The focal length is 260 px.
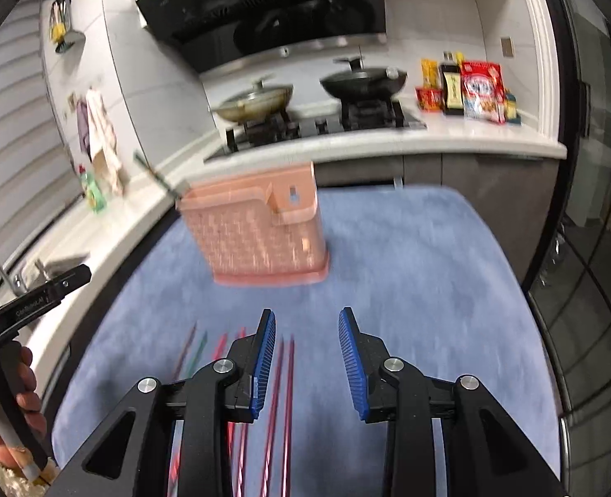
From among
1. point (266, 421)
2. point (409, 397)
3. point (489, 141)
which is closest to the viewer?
point (409, 397)

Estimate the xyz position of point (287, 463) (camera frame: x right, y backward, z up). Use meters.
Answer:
(-0.017, -0.173, -0.196)

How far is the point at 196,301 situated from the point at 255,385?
335mm

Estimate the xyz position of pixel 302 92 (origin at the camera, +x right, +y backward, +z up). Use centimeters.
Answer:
(-1.3, -105.3, 73.7)

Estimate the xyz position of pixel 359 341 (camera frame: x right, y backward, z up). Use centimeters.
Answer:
(2.0, -9.2, -3.5)

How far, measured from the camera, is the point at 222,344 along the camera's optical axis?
296 millimetres

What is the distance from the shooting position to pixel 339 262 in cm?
37.4

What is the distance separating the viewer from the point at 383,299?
305 mm

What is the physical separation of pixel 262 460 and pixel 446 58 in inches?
46.17

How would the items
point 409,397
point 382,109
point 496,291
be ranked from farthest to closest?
1. point 382,109
2. point 496,291
3. point 409,397

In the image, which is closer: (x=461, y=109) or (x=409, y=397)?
(x=409, y=397)

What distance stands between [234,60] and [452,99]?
941 millimetres

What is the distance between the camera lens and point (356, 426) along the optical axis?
19.3 cm

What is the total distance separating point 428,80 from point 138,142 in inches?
47.50

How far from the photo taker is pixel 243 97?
2.530 feet

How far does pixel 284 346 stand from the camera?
28.0cm

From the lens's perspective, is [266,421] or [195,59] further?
[195,59]

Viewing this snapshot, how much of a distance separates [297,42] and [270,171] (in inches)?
37.15

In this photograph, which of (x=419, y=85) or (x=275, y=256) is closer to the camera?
(x=275, y=256)

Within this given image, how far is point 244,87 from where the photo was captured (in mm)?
1053

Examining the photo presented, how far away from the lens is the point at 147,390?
0.059 m

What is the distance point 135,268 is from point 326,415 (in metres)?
0.562

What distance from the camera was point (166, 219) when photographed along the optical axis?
2.187 feet
